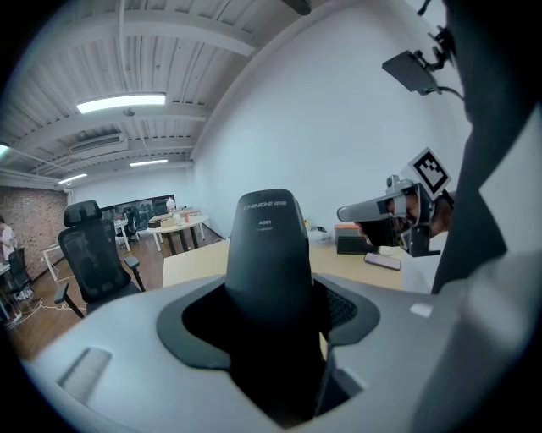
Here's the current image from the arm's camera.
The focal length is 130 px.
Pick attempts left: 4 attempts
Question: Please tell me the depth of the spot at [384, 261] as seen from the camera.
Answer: 0.43 m

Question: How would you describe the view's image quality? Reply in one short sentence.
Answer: It is a wide fisheye view with dark corners, and the nearest parts at the lower right are blurry.

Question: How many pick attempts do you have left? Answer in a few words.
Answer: 4 attempts

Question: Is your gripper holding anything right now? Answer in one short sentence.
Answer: No, my gripper doesn't appear to be holding anything.

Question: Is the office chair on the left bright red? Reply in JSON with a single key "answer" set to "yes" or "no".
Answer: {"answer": "no"}

